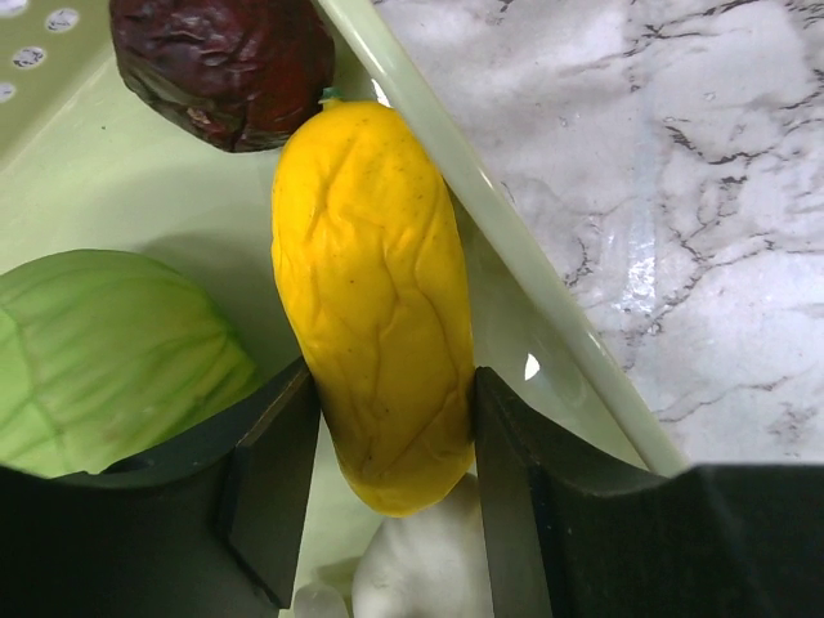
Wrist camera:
The width across the wrinkled yellow fruit at (366, 245) works out to 1.7 inches.
Along the camera's viewing axis, the green cabbage at (103, 353) is 4.3 inches out.
The physical length of the wrinkled yellow fruit at (366, 245) comes to roughly 4.2 inches.
Along the camera's viewing axis, the dark purple fruit at (225, 65) is 4.3 inches out.
In the real scene, the wrinkled yellow fruit at (366, 245) and the green cabbage at (103, 353) are separated by 2.4 inches, point to point.
